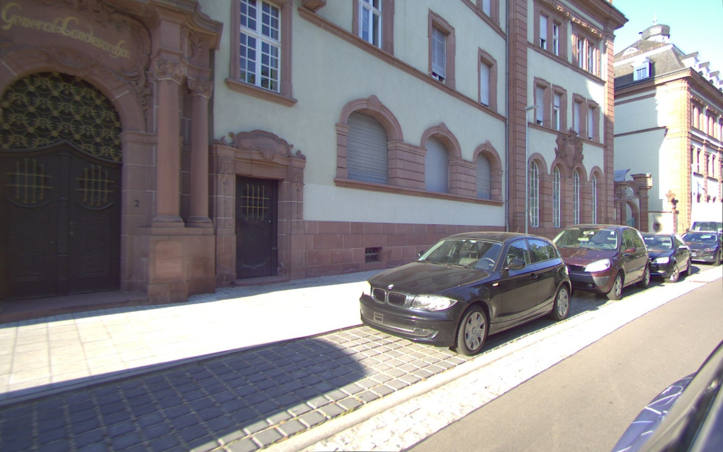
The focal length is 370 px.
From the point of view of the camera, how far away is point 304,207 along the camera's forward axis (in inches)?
382

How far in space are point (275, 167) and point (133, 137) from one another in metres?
3.09

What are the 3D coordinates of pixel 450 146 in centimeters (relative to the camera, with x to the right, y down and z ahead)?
(387, -297, 1541)

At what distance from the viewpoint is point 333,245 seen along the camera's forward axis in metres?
10.3

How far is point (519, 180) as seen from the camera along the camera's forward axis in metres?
18.7

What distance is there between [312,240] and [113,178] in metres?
4.57

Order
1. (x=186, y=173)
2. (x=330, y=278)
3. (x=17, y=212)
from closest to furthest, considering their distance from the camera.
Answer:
1. (x=17, y=212)
2. (x=186, y=173)
3. (x=330, y=278)

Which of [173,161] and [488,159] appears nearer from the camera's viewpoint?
[173,161]

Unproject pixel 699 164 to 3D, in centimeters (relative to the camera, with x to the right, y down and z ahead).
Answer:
(3225, -522, 3518)

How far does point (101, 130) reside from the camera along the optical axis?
679cm

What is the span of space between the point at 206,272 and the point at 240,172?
2437 millimetres

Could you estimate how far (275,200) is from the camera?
370 inches

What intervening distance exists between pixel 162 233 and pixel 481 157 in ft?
48.4

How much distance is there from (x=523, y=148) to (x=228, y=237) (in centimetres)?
1604

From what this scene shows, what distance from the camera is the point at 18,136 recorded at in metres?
5.98

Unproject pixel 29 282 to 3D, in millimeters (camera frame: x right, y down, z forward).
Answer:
(-5373, 962, 6138)

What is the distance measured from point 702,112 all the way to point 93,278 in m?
49.9

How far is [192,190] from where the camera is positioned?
288 inches

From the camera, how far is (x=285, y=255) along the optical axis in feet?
30.5

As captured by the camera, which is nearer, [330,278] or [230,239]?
[230,239]

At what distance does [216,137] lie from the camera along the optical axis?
7.92 m

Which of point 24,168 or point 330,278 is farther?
point 330,278

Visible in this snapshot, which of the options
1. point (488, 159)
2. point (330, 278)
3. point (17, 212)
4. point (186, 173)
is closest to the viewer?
point (17, 212)
